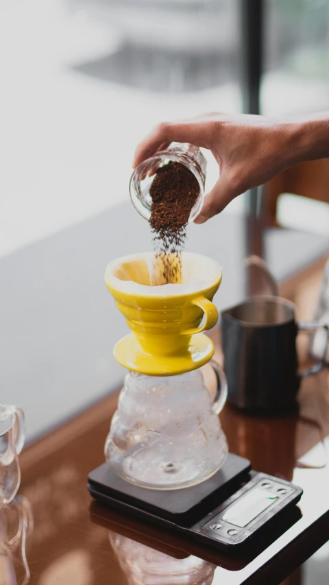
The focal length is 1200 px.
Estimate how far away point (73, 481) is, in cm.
124.9
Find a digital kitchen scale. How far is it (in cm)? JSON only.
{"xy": [205, 503], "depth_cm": 116.7}
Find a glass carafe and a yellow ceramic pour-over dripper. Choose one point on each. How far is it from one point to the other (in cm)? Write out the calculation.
Glass carafe: pixel (168, 431), depth ≈ 118.3 cm
Yellow ceramic pour-over dripper: pixel (164, 314), depth ≈ 114.0 cm
Offset in the image plane ≈ 11.6 cm
Depth offset = 118.3 − 114.0 = 4.3 cm
Total distance = √(offset in the image plane² + depth offset²) = √(11.6² + 4.3²) = 12.4 cm
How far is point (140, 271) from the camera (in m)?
1.210
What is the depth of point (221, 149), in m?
1.268
